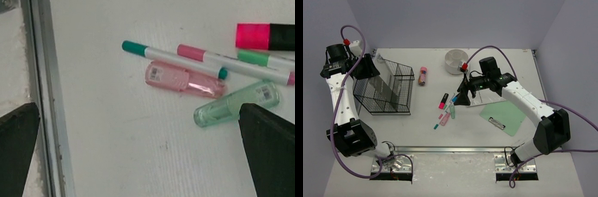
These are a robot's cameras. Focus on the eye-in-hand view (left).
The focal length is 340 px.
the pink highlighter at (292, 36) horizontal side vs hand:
right
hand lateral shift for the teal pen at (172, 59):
36 mm right
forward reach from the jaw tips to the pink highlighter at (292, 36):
148 mm
